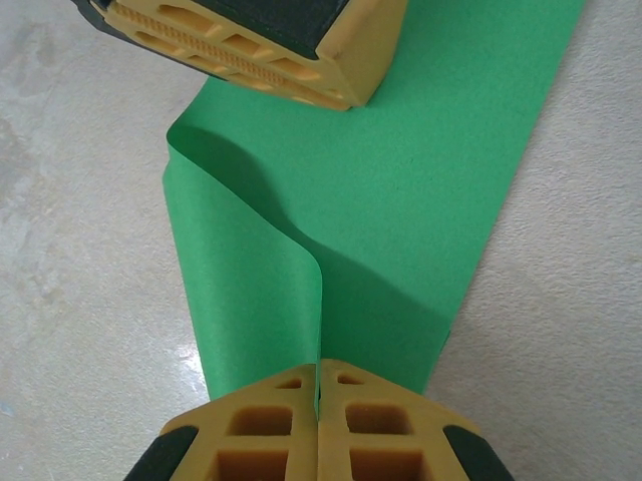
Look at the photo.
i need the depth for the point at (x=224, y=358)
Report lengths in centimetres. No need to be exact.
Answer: 11
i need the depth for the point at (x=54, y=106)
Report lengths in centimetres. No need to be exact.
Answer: 15
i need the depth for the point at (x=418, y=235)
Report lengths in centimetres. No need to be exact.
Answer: 10
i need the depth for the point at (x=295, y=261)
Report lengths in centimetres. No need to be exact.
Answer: 11
